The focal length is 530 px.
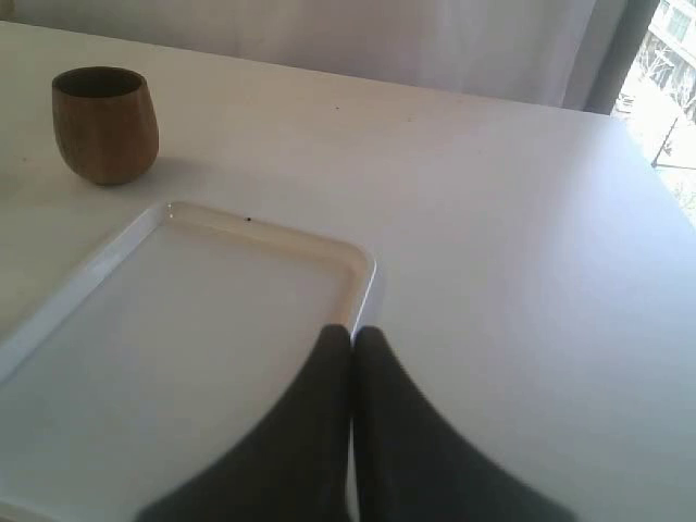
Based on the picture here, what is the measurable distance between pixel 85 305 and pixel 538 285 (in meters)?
0.31

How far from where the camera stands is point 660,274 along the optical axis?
1.381ft

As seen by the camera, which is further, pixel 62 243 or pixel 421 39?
pixel 421 39

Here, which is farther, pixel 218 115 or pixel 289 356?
pixel 218 115

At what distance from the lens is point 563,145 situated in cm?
60.6

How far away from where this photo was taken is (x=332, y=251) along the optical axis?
1.299 ft

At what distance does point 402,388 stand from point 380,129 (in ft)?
1.71

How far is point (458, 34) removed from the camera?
67.5cm

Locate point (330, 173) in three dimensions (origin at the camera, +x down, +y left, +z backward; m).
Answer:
(-0.058, 0.016, -0.500)

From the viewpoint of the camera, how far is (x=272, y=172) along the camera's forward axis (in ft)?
1.61

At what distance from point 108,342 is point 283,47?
1.684ft

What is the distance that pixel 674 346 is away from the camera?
357 millimetres

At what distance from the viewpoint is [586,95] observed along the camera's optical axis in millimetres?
713

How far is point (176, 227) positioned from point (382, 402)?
352 millimetres

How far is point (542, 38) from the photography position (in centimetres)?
66.6

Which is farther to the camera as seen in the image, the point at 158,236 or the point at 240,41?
the point at 240,41

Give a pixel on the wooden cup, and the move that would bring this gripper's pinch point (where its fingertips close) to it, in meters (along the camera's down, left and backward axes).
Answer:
(104,123), offset (-0.117, 0.181, -0.282)

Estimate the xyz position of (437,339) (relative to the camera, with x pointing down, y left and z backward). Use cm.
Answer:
(6.6, -5.8, -33.9)
